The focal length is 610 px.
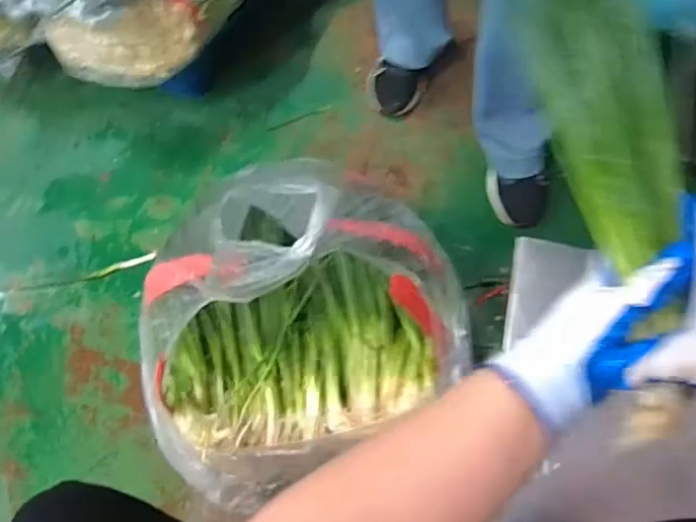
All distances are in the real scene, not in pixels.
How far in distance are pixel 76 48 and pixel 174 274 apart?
1.755ft

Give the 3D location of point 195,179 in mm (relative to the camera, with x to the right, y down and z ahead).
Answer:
(-284, -152, 1103)

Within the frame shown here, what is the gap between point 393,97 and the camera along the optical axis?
44.77 inches

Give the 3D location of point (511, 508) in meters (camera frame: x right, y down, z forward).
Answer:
(0.246, 0.379, 0.854)

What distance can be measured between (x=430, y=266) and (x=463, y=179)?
1.218 feet

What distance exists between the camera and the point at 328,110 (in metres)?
1.128

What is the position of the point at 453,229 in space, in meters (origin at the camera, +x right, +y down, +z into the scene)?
(0.186, -0.057, 1.071)

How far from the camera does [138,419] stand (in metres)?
0.929

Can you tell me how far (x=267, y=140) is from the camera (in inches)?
44.11

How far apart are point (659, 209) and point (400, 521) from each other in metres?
0.254

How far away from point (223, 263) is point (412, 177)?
53.6 centimetres

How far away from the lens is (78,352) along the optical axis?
3.217ft

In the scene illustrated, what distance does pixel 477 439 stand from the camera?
1.038 ft

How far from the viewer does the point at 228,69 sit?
3.946 ft

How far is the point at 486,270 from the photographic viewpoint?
1030 mm

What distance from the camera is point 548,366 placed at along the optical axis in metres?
0.350
